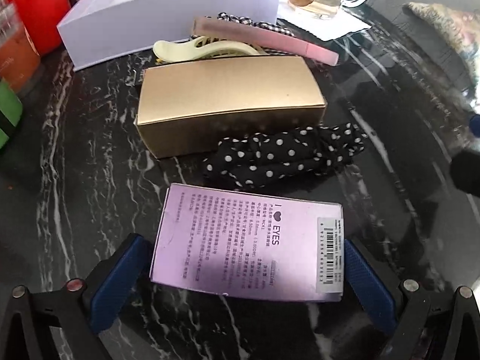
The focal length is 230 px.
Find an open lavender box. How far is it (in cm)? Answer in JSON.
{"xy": [166, 8], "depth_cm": 16.4}
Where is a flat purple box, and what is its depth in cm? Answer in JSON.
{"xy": [249, 243], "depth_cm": 10.1}
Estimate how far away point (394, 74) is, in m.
0.199
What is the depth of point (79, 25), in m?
0.144
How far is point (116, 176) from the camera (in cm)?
13.1
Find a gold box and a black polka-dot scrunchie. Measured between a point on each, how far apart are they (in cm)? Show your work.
Gold box: at (230, 106), depth ~ 11.0 cm
Black polka-dot scrunchie: at (279, 155), depth ~ 11.3 cm
Gap across the image ~ 3.4 cm
Depth gap = 11.3 - 11.0 = 0.3 cm
Total distance = sqrt(gap across the image**2 + depth gap**2) = sqrt(3.4**2 + 0.3**2) = 3.4 cm
